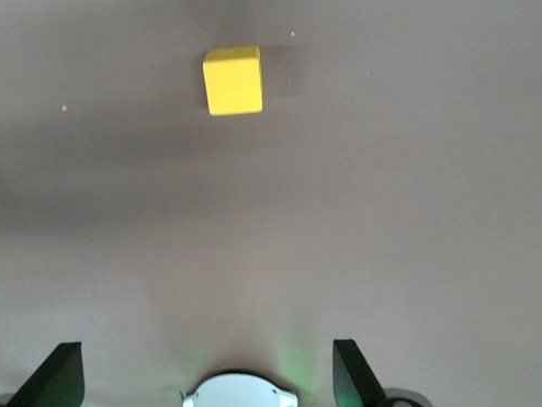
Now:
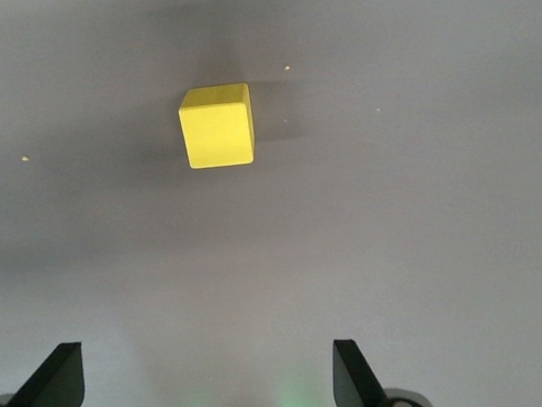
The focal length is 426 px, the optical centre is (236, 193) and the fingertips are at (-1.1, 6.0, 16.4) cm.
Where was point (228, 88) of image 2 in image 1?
[243, 48]
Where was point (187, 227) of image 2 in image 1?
[202, 173]
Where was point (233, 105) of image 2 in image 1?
[247, 60]
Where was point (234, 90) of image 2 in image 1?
[248, 49]
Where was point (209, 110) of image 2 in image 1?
[227, 63]
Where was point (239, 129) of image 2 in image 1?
[252, 81]
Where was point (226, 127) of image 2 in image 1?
[241, 78]
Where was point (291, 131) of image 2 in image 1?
[295, 87]
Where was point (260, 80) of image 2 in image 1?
[269, 44]
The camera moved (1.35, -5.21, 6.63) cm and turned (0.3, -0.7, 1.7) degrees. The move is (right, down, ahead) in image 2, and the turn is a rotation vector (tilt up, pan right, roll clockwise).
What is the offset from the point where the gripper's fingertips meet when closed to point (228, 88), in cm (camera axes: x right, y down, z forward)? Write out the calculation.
In image 1: (243, 48)
Lens distortion: small
With the camera's turn undone = (243, 48) rotated by (-0.3, 0.7, -1.7) degrees = (244, 50)
Disparity in y = 50 - 88 = -38 px
Pixels from centre = 50 - 193 = -143 px
Depth = (focal length * move down - pixels from centre * move ahead) / disparity = (426 * (-5.21) - (-143) * 6.63) / (-38) = (-2219.46 - (-948.09)) / (-38) = -1271.37 / (-38) = 33.5 cm
Right of the camera = (x - centre x) * depth / focal length = (228 - 236) * 33.5 / 426 = -0.6 cm
Down from the camera = (y - centre y) * depth / focal length = (88 - 193) * 33.5 / 426 = -8.3 cm
Offset = (right, down, depth) - fingertips = (-0.6, -8.3, 33.5) - (-1.1, 6.0, 16.4) = (0.5, -14.3, 17.1) cm
Between the fingers? no
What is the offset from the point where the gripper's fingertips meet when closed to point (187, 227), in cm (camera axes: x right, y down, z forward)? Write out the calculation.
In image 1: (202, 173)
Lens distortion: small
With the camera's turn undone = (202, 173) rotated by (-0.3, 0.7, -1.7) degrees = (207, 176)
Disparity in y = 176 - 227 = -51 px
Pixels from centre = 176 - 193 = -17 px
Depth = (focal length * move down - pixels from centre * move ahead) / disparity = (426 * (-5.21) - (-17) * 6.63) / (-51) = (-2219.46 - (-112.71)) / (-51) = -2106.75 / (-51) = 41.3 cm
Right of the camera = (x - centre x) * depth / focal length = (187 - 236) * 41.3 / 426 = -4.8 cm
Down from the camera = (y - centre y) * depth / focal length = (227 - 193) * 41.3 / 426 = 3.3 cm
Offset = (right, down, depth) - fingertips = (-4.8, 3.3, 41.3) - (-1.1, 6.0, 16.4) = (-3.7, -2.7, 24.9) cm
Between the fingers? no
